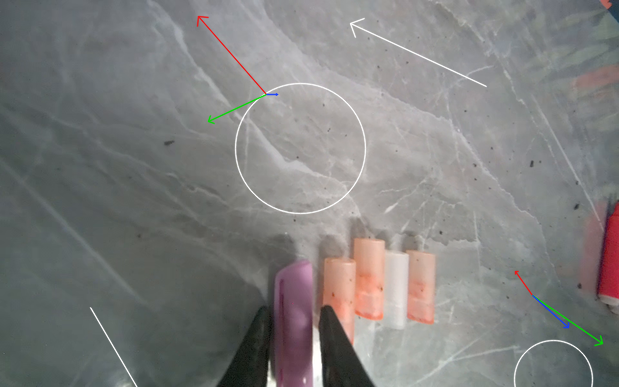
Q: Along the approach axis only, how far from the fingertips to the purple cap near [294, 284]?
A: 0.6 centimetres or so.
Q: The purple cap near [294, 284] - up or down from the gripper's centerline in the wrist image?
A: Up, in the image.
